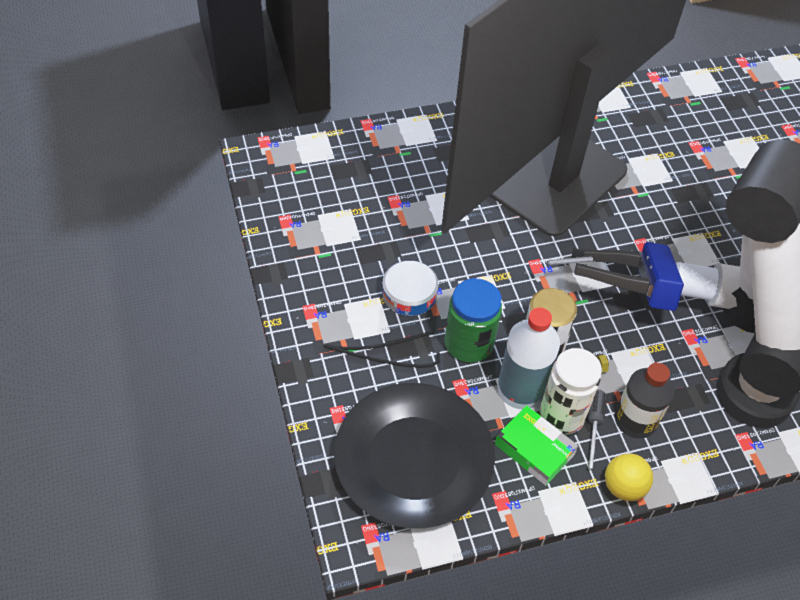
Prompt: What's the range from the camera to the ball located at column 629, row 477? Report lengths in feet.
Response: 4 ft

Prompt: Which of these is closer to the viewer: point column 695, row 538 or point column 573, row 384?
Response: Point column 573, row 384

Prompt: Compare the depth of the bottle located at column 644, row 401 and point column 549, row 559; which is closer to the camera?
Response: The bottle located at column 644, row 401

